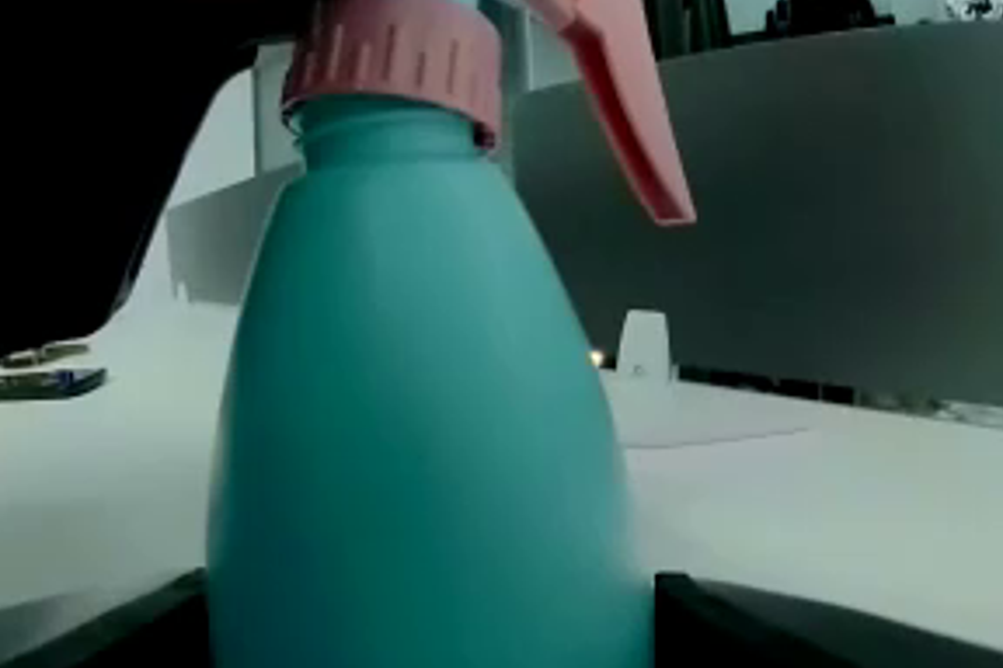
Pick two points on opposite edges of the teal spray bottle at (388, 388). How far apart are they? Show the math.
True size ~ 5.1 cm
Opposite edges: (231, 376), (606, 406)
Size in pixels = sqrt((606 - 231)**2 + (406 - 376)**2) = 376 px
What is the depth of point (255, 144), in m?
1.723
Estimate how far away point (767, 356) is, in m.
0.336
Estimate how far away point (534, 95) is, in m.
0.446
